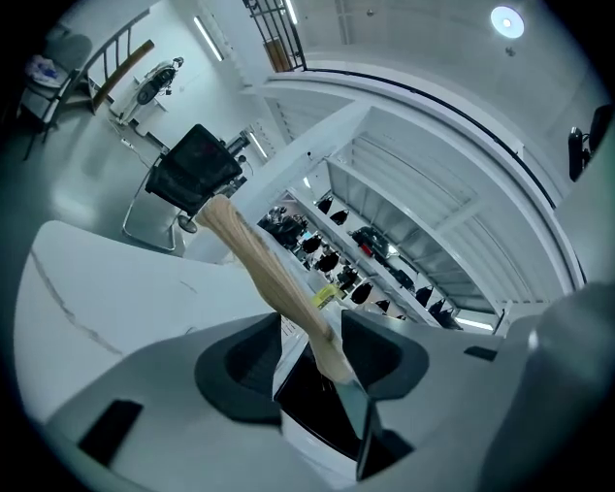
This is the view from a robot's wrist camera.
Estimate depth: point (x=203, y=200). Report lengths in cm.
107.5 cm.
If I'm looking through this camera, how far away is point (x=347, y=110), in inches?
It's roughly 44.0 in from the lens.
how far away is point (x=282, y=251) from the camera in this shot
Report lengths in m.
Looks like 1.236 m.
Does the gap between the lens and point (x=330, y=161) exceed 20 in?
Yes.
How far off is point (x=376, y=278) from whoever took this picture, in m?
I'd say 1.233 m.
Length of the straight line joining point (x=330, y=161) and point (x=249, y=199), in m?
Straight line: 0.731 m.
